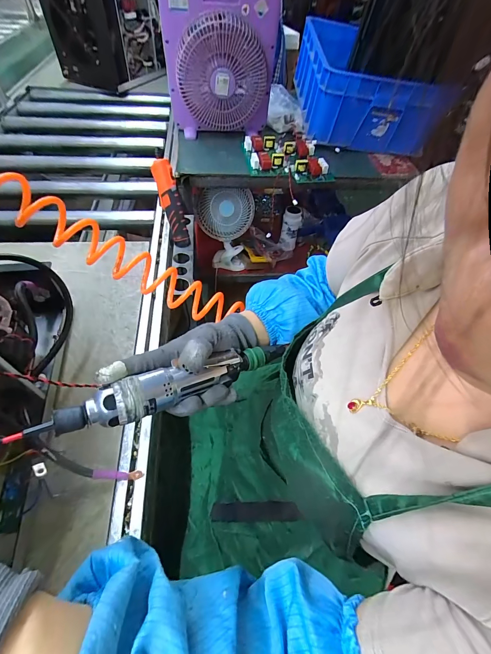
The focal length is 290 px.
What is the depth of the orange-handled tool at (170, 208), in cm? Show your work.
Edges: (157, 159), (185, 247)
Actual size across the view ~ 22.4 cm
Apparent size = sqrt((185 - 157)**2 + (247 - 159)**2) = 92 px
Distance = focal length * actual size / apparent size = 290 * 22.4 / 92 = 70.6 cm
